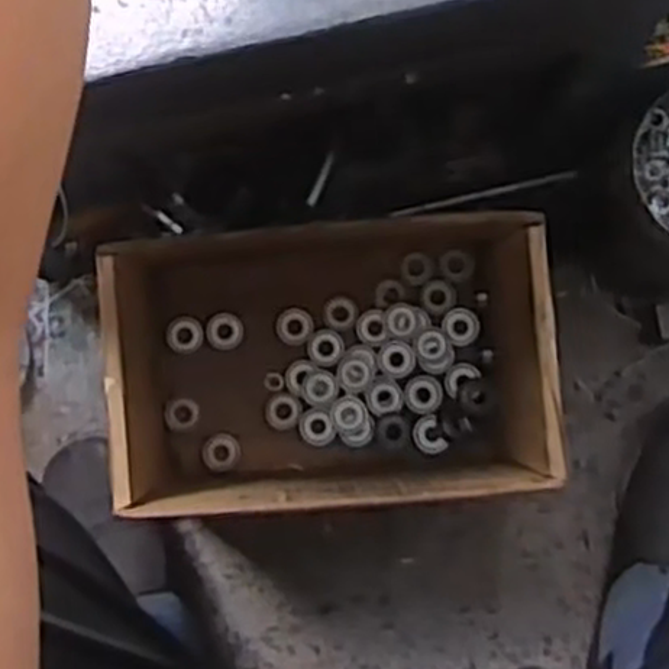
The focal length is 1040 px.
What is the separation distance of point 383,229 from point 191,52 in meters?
0.28

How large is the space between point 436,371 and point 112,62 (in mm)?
466

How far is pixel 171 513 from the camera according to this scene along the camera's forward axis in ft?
2.35

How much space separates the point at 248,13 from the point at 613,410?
557 mm

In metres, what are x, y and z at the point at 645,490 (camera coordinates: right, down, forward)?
(0.248, 0.122, 0.865)

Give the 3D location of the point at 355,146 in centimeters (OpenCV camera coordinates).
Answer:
(1.7, -15.9, 86.7)

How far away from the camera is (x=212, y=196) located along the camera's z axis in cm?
81.5

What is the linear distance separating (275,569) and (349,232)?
0.32m

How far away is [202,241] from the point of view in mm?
720

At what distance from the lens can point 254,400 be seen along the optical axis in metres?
0.89

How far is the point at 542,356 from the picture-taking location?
0.72m

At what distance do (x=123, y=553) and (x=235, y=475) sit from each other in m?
0.11

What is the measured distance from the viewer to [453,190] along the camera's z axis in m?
0.89

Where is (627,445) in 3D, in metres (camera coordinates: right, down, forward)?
(0.250, 0.092, 0.918)

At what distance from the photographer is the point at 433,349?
0.88 metres

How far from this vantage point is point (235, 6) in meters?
0.49

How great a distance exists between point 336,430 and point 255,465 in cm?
7.5

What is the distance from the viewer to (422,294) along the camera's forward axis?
0.88 m
